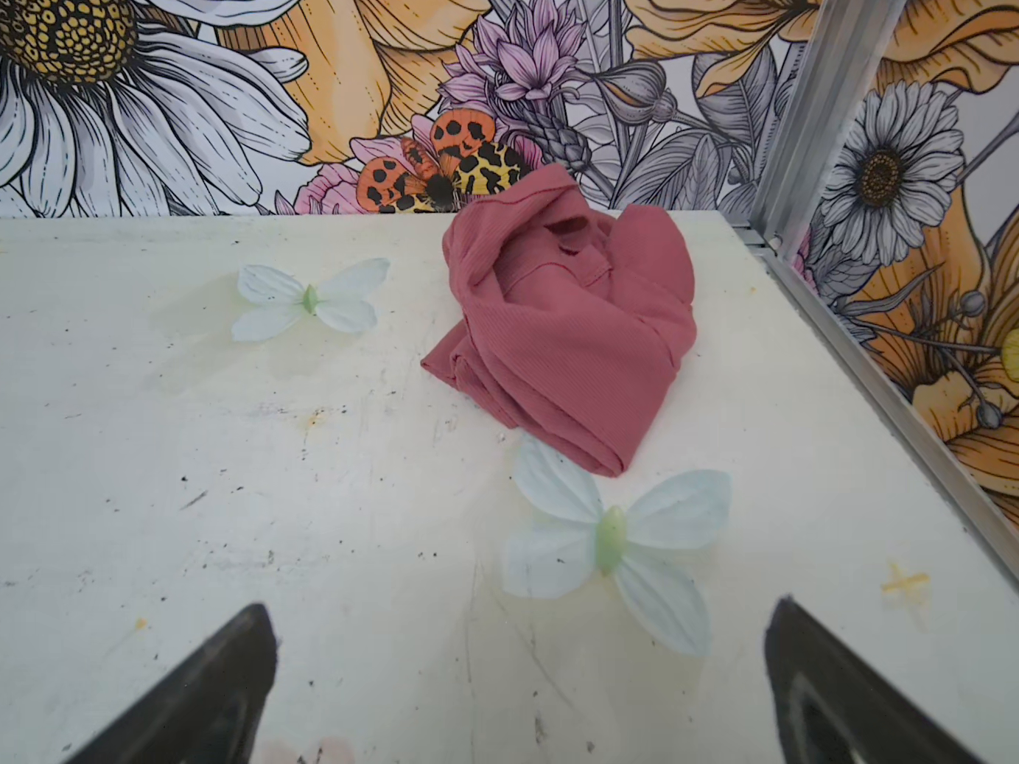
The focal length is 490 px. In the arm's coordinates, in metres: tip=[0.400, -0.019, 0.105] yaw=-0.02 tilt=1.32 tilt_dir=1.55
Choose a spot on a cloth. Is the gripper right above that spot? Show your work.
Cloth: at (561, 331)
Going straight down, the gripper lands: below the image
Offset right in the image ≈ 0.021 m
Offset up in the image ≈ 0.129 m
Image right, in the arm's axes = (cos(yaw), sin(yaw)) = (cos(-0.02), sin(-0.02)) = (1.000, -0.020)
Image up, in the arm's axes = (-sin(yaw), cos(yaw)) = (0.020, 1.000)
Move = offset right × image right + offset up × image up = 0.021 × (1.000, -0.020) + 0.129 × (0.020, 1.000) = (0.024, 0.129) m
Target = tip + move = (0.400, -0.019) + (0.024, 0.129) = (0.424, 0.110) m
Length of the move = √(0.024² + 0.129²) = 0.131 m
Lined up (within 0.02 m)? 0.131 ≥ 0.02, so no
